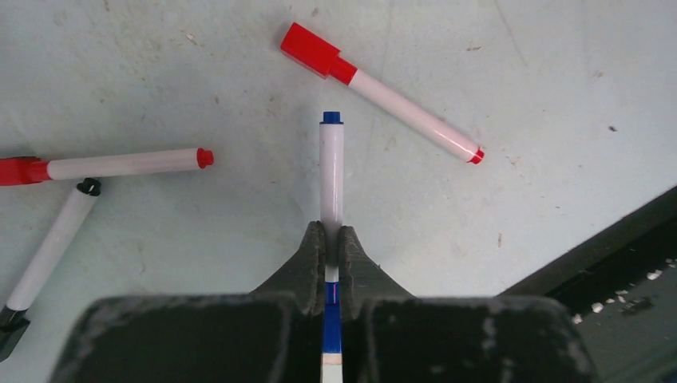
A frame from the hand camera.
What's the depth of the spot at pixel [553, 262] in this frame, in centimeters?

Looks like 17.9 cm.

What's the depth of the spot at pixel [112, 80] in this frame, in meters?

About 0.157 m.

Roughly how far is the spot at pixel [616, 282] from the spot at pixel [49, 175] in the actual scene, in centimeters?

Just about 28.5 cm.

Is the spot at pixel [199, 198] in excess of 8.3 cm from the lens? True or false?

True.

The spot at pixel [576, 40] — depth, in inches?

I'd estimate 6.4 in.

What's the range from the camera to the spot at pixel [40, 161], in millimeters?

Roughly 154 mm from the viewpoint.

